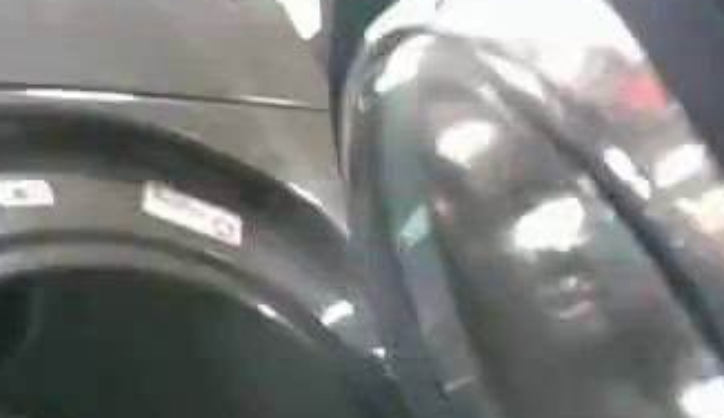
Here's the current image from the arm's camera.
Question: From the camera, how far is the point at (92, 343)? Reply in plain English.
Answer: The point at (92, 343) appears at a camera distance of 436 millimetres.

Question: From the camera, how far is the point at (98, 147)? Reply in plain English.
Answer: The point at (98, 147) appears at a camera distance of 477 millimetres.

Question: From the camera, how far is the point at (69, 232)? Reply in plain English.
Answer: The point at (69, 232) appears at a camera distance of 436 millimetres.

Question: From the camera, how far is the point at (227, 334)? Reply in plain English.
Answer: The point at (227, 334) appears at a camera distance of 483 millimetres.

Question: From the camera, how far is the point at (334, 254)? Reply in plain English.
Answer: The point at (334, 254) appears at a camera distance of 545 millimetres.

